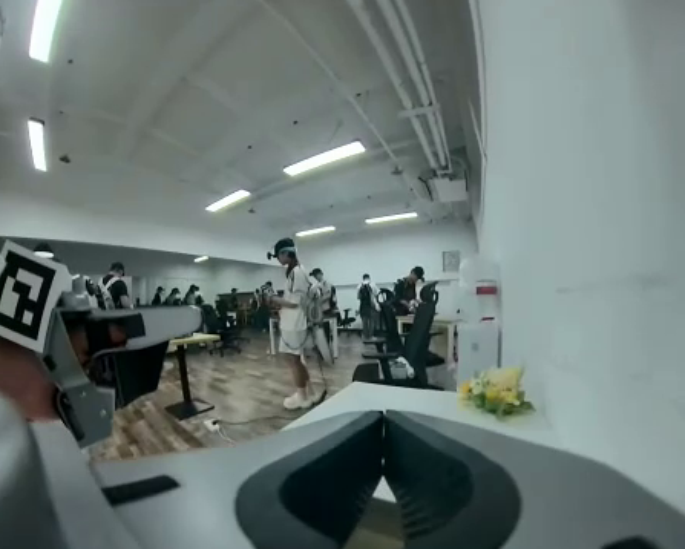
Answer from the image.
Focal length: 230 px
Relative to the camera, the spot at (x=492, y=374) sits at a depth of 18.3 inches.
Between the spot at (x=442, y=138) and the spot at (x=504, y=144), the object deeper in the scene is the spot at (x=442, y=138).
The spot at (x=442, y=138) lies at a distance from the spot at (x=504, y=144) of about 67.9 inches.
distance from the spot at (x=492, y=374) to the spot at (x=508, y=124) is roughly 35.0 inches
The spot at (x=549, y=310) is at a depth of 16.3 inches.
